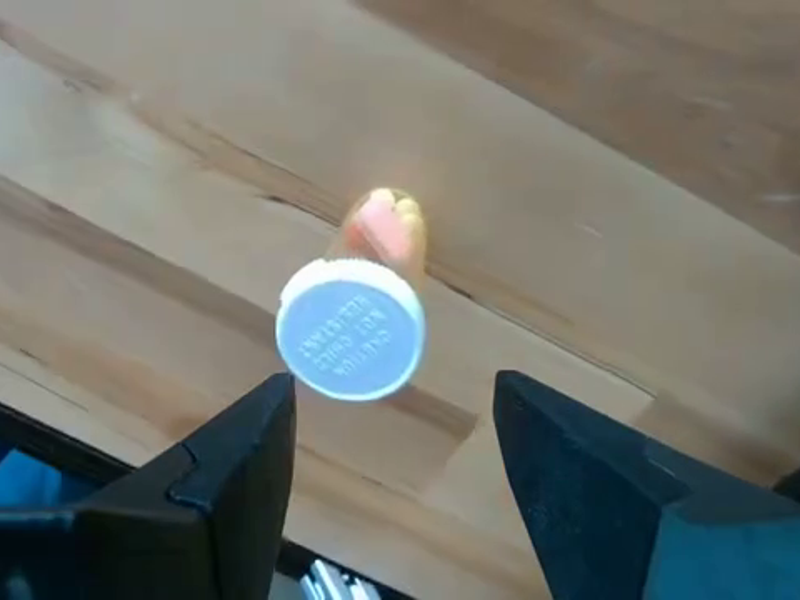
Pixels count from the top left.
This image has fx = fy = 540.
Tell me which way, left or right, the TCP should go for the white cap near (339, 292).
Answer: It's left for the white cap near (339, 292).
